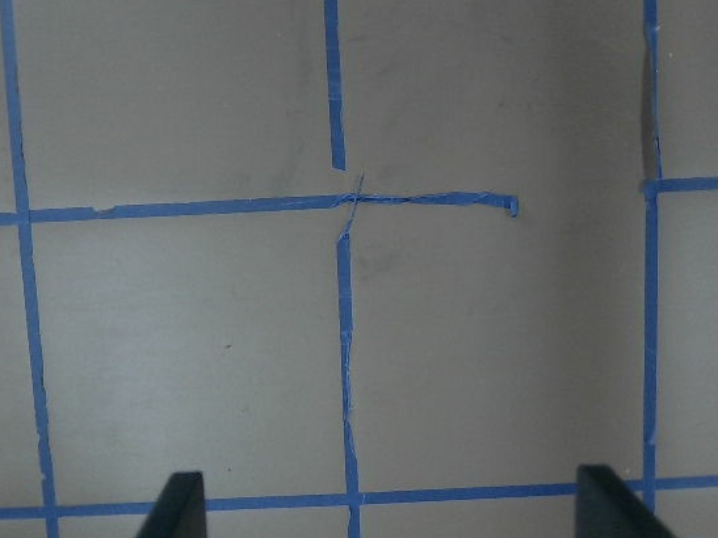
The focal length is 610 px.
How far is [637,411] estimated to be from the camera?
1.604 feet

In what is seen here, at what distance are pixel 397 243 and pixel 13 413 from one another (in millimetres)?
332

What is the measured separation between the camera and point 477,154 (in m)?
0.462

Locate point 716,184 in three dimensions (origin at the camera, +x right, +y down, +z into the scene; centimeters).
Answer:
(27.1, -6.4, 47.0)

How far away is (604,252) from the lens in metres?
0.474

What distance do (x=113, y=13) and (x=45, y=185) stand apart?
0.139m

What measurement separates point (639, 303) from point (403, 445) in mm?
215

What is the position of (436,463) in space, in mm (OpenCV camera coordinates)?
(62, 155, 489)

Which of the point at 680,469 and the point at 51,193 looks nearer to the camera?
the point at 51,193

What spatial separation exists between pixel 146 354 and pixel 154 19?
0.835ft

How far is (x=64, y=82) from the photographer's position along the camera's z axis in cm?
44.7

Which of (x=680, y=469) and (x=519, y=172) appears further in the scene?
(x=680, y=469)

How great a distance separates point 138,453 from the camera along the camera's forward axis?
48.2cm

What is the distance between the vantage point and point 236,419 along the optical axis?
48.1 centimetres

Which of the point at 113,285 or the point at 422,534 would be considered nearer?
the point at 113,285

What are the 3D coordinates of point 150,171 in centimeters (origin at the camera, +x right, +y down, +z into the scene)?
(-15.8, -7.4, 45.7)

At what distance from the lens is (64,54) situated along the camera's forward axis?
0.445m

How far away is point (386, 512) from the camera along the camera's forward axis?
493 millimetres

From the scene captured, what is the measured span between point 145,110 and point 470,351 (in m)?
0.309

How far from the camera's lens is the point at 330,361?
47.8 cm

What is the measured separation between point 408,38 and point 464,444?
316 millimetres
